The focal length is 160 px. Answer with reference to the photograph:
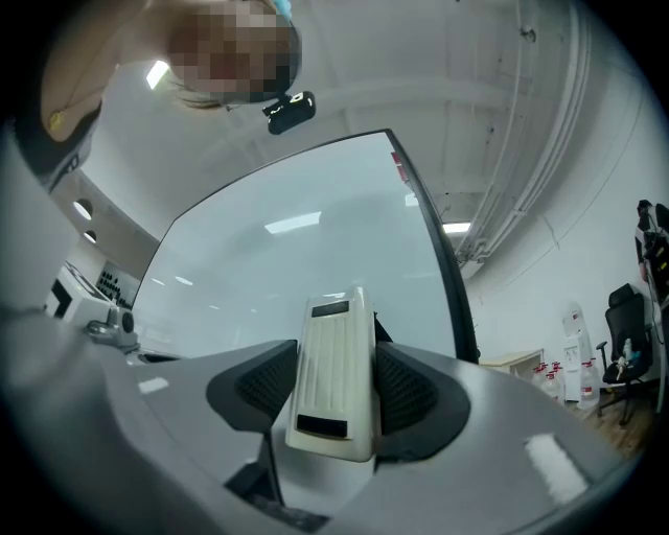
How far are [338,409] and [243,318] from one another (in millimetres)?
191

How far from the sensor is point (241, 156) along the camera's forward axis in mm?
1947

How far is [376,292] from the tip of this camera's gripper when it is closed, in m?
0.086

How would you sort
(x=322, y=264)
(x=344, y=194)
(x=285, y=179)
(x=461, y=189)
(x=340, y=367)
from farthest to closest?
1. (x=461, y=189)
2. (x=285, y=179)
3. (x=344, y=194)
4. (x=322, y=264)
5. (x=340, y=367)

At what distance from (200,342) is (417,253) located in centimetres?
36.8

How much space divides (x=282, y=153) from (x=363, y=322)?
107.93 inches

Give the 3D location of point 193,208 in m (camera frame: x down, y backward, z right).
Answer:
(-0.290, -0.620, -0.723)

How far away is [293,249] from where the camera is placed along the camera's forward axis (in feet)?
0.788

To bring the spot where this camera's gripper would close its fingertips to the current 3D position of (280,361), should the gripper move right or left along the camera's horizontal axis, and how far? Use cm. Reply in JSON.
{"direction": "left", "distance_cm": 2.4}

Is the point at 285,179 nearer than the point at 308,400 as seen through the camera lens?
No

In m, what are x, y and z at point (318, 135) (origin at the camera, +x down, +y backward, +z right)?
(-1.851, -1.871, -0.248)

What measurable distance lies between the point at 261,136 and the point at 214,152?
0.805 meters

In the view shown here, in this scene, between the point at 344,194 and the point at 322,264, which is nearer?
the point at 322,264

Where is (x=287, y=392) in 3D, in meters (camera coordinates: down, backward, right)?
(0.077, -0.078, -0.029)

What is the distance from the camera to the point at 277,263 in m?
0.236

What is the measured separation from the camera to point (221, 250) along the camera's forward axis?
12.26 inches

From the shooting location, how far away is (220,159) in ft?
6.163

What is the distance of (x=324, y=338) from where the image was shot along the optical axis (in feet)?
0.320

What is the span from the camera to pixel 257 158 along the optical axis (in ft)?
6.702

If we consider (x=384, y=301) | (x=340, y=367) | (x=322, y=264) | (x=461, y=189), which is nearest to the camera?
(x=340, y=367)

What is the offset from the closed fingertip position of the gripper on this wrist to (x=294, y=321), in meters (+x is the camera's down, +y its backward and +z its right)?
(0.015, -0.075, -0.043)

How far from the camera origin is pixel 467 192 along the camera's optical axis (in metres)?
2.051

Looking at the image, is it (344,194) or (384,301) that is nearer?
(384,301)

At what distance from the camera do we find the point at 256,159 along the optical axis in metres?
2.054

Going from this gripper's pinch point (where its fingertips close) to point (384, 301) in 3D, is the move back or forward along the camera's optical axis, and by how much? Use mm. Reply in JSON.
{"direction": "forward", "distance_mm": 56}

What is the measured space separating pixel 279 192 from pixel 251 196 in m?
0.113

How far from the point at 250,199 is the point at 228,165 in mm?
2636
